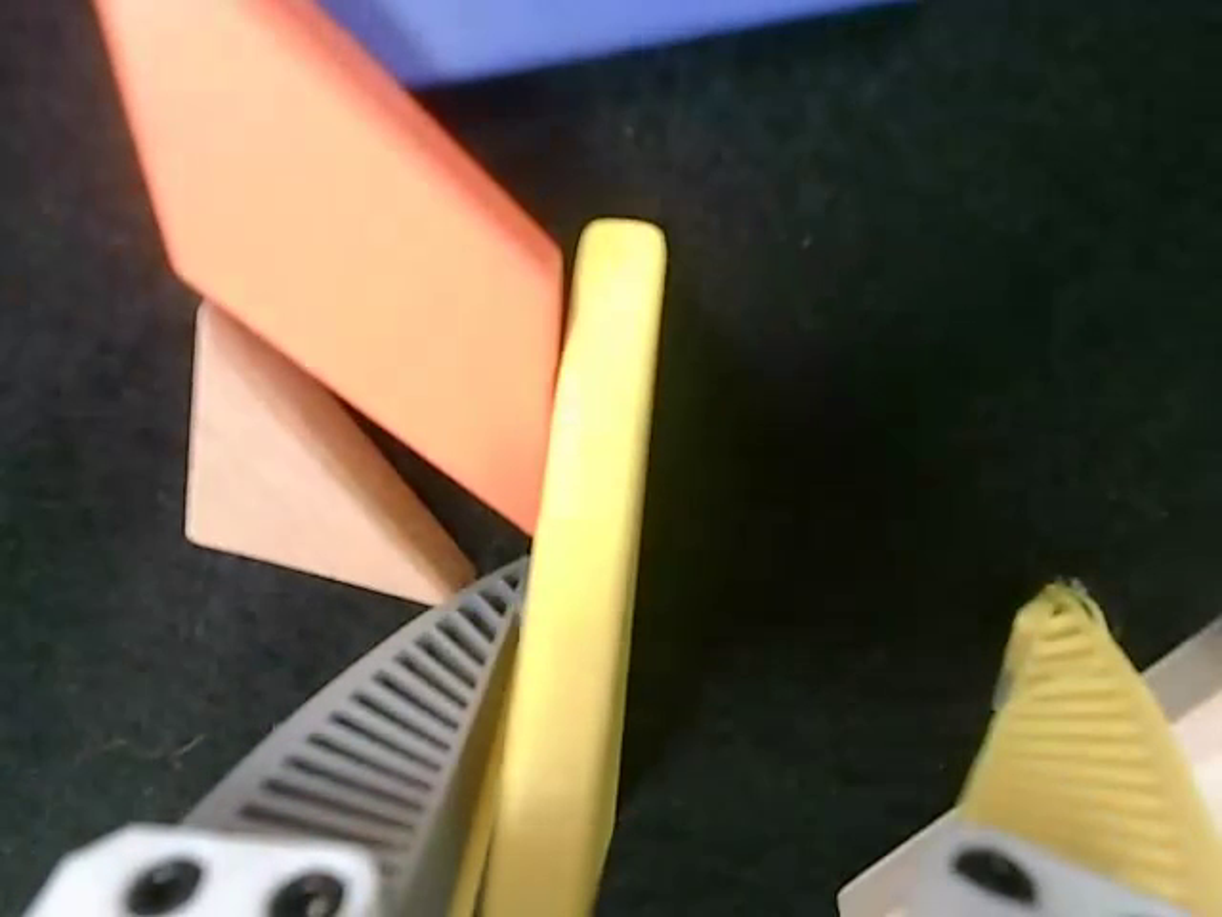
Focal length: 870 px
### length the tan wooden triangle at (287, 488) please
Give it in cm. Tell me briefly.
3.7 centimeters or so.

### Which of the orange parallelogram at (327, 249) or the tan wooden triangle at (287, 488) is the shorter distance from the camera? Answer in a sentence.
It looks like the orange parallelogram is nearer.

